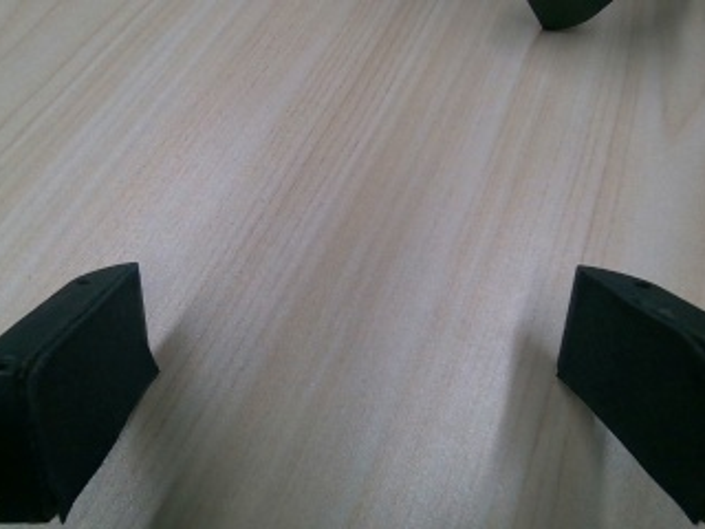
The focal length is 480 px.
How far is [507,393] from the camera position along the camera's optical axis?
0.332 feet

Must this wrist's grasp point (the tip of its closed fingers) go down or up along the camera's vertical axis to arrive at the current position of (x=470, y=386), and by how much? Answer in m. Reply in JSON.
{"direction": "down", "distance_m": 0.018}

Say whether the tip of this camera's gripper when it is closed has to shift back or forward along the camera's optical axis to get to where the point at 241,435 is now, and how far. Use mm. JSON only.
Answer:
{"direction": "back", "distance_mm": 21}

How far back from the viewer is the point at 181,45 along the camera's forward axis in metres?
0.142

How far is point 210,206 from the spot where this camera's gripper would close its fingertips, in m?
0.042

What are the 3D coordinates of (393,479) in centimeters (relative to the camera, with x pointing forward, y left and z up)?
(9.2, -0.8, -4.1)

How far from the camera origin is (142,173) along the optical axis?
0.391 feet

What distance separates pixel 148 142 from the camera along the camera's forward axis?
0.407ft

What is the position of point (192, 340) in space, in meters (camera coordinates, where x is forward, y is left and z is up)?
(0.100, 0.034, -0.016)

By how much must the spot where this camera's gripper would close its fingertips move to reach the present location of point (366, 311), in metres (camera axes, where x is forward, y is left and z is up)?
(-0.007, -0.003, -0.003)

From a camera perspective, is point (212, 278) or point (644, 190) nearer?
point (212, 278)

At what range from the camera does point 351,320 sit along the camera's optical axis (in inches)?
4.15

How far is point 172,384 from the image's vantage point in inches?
3.78

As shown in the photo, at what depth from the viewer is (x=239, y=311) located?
0.104 metres

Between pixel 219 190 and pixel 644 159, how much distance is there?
112 mm

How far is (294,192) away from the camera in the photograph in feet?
0.393

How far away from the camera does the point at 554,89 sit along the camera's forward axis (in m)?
0.143

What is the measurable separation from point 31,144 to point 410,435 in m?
0.120

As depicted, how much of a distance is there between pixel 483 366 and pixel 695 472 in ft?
0.134

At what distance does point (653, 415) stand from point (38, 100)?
0.159 m

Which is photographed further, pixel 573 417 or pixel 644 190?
pixel 644 190

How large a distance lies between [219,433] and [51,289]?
5.1 centimetres

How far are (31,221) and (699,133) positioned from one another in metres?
0.177

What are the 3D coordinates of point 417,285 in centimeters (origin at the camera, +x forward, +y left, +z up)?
(11.1, -1.5, -0.5)
